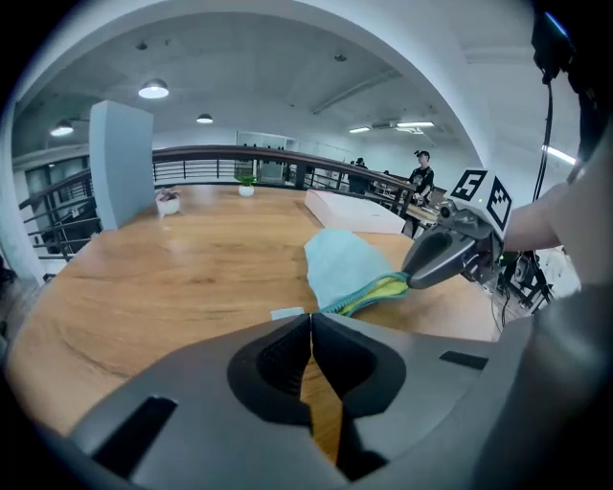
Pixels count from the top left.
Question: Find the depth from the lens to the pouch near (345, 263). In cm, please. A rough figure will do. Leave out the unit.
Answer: 21

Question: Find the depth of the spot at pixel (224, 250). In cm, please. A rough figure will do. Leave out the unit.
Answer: 25

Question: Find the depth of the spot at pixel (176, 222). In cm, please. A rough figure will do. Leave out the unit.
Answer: 30

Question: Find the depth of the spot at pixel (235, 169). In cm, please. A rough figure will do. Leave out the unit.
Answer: 541

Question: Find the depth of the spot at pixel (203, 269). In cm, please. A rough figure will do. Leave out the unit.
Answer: 19

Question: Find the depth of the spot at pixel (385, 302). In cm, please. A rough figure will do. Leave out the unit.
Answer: 20

